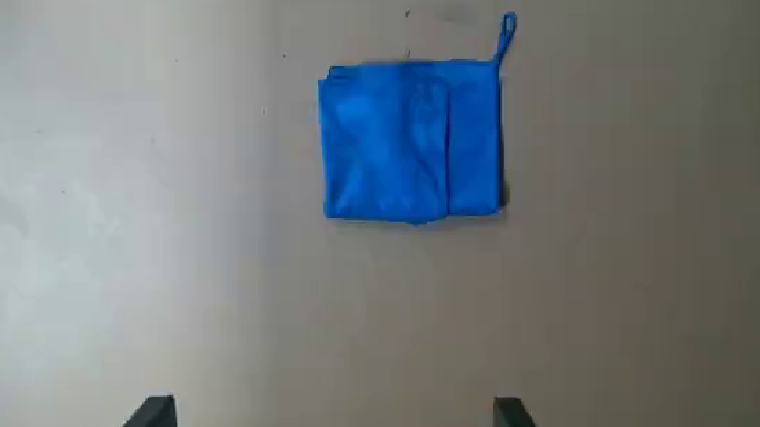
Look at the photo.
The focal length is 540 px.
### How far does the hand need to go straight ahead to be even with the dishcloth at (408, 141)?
It's 36.2 centimeters.

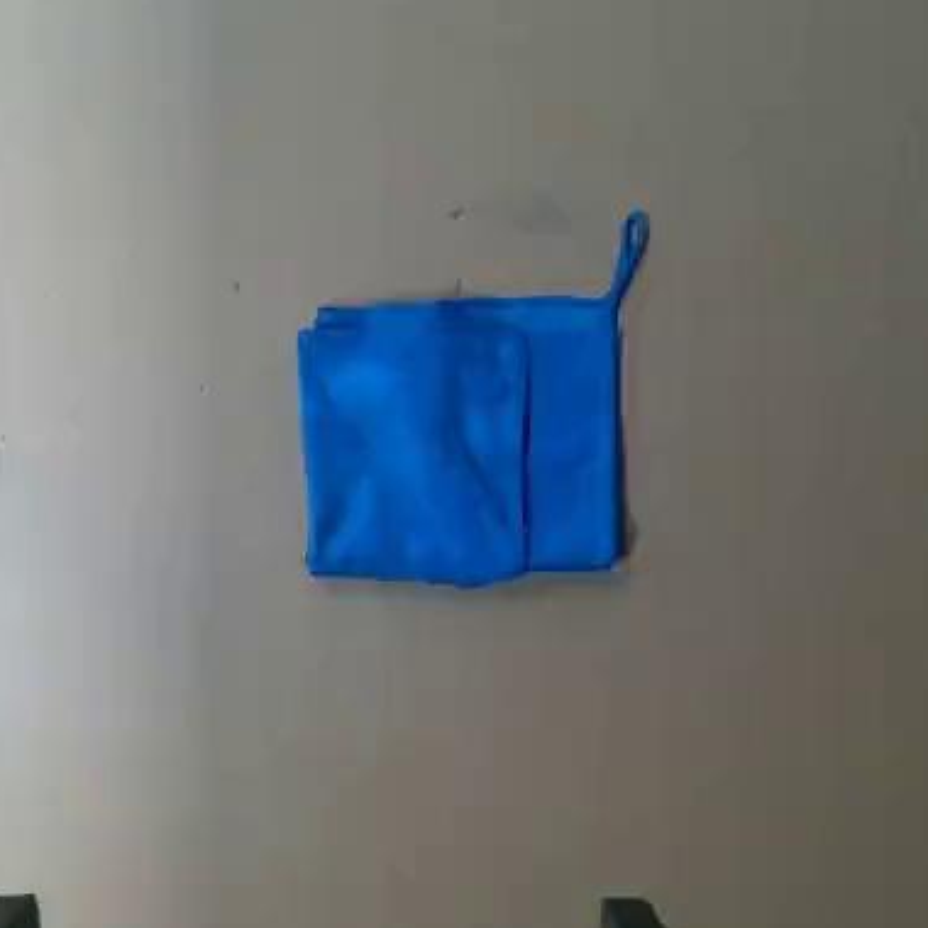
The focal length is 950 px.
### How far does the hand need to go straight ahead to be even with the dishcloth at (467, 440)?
It's 36.2 centimeters.

